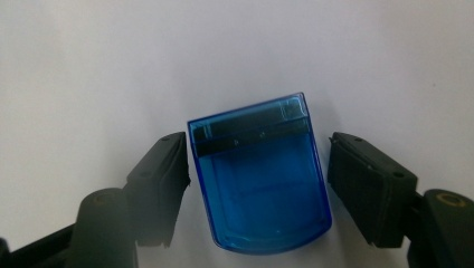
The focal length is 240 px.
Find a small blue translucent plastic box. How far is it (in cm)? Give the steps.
Location: (254, 145)
Edge pixels: (244, 107), (279, 251)
Span in pixels = sqrt((279 - 244)**2 + (251 - 107)**2) = 148 px
Real span ~ 5.2 cm
Distance from the camera = focal length * real span / span in pixels = 240 * 5.2 / 148 = 8.4 cm
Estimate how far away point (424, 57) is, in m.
0.10
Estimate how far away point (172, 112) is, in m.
0.13
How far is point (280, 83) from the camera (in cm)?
11.5
